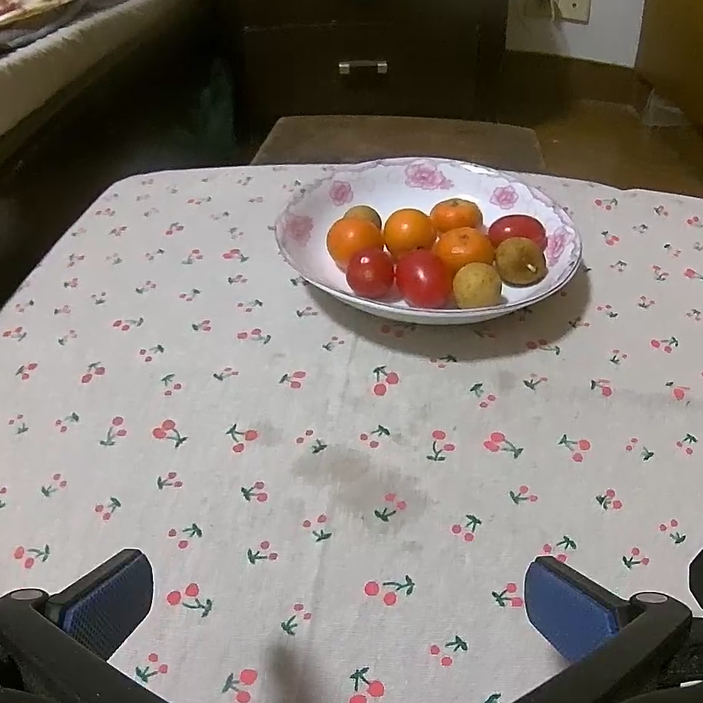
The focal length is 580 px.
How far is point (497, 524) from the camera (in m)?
0.24
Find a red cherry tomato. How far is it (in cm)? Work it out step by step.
Pixel: (368, 274)
Endpoints: (346, 273), (394, 273)
Size in the image = 394 - 346 = 48 px
Physical size ≈ 2.7 cm
Distance from the camera = focal length × physical size / size in the image = 580 × 2.7 / 48 = 32.6 cm
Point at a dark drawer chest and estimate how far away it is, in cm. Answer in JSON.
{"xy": [376, 8], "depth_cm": 88.8}
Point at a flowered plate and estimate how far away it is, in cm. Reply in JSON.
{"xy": [403, 182], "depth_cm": 40.0}
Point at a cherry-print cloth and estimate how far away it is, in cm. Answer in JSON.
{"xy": [342, 491], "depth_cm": 25.9}
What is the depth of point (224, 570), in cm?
23.6
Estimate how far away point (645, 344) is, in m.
0.31
